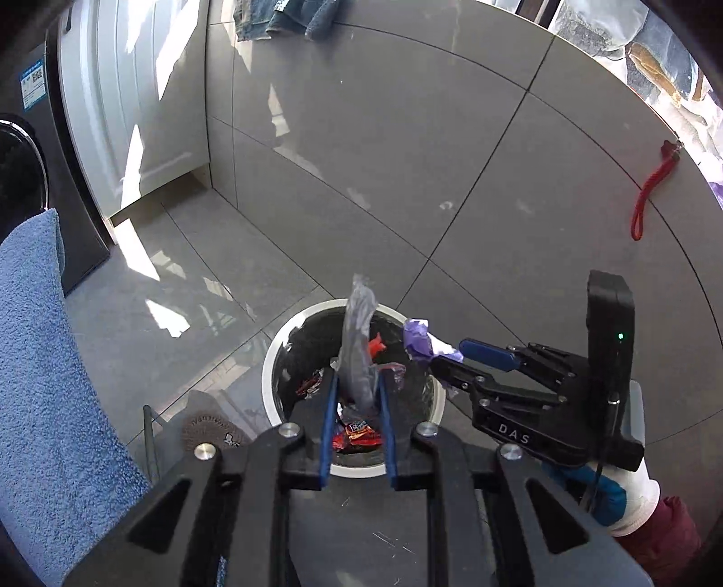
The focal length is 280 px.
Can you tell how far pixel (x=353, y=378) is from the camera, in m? Close to 0.12 meters.
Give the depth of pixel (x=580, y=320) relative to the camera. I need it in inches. Roughly 12 inches from the viewpoint.
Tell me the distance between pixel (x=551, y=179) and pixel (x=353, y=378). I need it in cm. 30 centimeters or so.
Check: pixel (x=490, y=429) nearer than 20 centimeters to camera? yes
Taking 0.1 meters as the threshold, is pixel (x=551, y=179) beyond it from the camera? yes
